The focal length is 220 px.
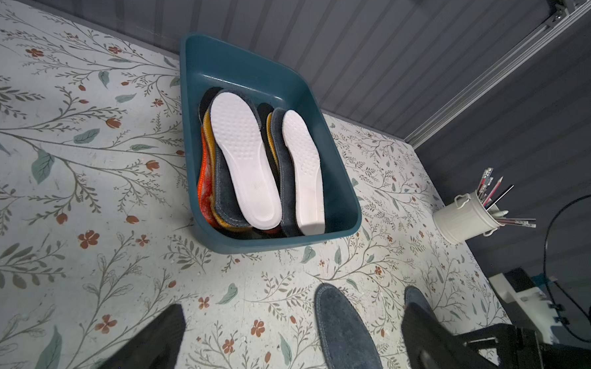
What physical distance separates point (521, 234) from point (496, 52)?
44.6 centimetres

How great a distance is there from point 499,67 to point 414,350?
82.3 cm

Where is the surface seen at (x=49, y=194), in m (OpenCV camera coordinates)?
(-0.245, 0.009, 0.217)

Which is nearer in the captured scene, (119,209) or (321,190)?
(119,209)

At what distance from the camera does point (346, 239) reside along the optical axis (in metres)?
0.396

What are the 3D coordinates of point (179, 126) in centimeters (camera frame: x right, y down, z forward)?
(-17.8, -8.3, 33.9)

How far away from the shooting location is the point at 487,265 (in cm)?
60.6

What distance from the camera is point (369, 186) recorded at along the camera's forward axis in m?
0.523

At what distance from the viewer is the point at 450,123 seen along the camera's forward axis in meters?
0.724

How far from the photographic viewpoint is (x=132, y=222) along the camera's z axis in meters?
0.241

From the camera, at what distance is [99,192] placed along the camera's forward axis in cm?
24.0

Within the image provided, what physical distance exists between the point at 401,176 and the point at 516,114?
1.060ft

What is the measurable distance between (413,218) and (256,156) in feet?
1.435

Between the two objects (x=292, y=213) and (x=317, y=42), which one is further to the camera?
(x=317, y=42)

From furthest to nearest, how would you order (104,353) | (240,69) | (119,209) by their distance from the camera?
(240,69), (119,209), (104,353)

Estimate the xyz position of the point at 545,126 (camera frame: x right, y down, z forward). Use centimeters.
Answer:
(60.6, -13.1, 54.9)

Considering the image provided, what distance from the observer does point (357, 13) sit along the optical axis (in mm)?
455

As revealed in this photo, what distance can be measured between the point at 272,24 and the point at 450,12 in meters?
0.388

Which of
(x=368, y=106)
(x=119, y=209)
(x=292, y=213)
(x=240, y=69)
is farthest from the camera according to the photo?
(x=368, y=106)

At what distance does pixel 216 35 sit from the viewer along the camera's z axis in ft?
1.428

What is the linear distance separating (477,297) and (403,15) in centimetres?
60.9

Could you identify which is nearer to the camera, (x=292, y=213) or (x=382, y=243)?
(x=292, y=213)

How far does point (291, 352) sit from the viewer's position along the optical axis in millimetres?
256
